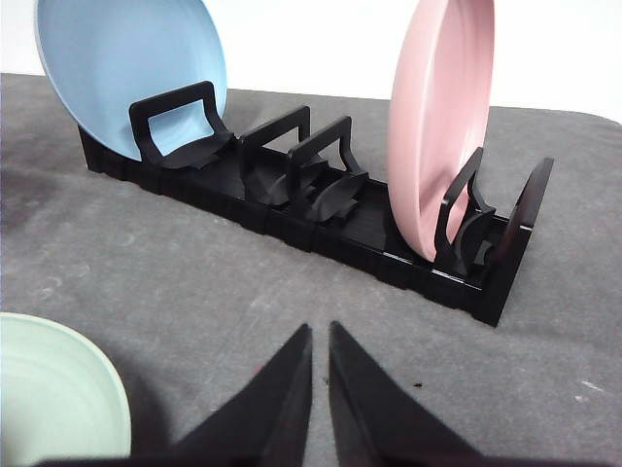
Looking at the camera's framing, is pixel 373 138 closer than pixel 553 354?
No

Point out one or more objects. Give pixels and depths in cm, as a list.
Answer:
- blue plate (126, 68): 42.1 cm
- black dish rack (320, 209): 35.9 cm
- pink plate (437, 117): 34.4 cm

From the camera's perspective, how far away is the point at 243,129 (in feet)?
1.818

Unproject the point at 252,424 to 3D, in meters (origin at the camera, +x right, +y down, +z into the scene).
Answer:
(-0.011, 0.032, 0.074)

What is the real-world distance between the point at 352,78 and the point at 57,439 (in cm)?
61.2

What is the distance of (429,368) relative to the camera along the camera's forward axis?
26.3 centimetres

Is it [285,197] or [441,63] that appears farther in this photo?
[285,197]

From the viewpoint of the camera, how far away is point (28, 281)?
30.1 cm

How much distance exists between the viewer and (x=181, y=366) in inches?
9.93

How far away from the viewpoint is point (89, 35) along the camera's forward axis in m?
0.387

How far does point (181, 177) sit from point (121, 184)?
6.7 cm

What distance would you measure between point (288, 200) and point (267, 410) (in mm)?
314

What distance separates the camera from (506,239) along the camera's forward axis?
0.276 m

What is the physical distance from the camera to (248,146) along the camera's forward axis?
0.349m

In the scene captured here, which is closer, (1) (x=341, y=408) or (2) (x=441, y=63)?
(1) (x=341, y=408)

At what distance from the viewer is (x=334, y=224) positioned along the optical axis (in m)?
0.372

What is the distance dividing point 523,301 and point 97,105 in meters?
0.387

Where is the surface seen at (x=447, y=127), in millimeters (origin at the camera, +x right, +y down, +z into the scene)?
(106, -86, 365)
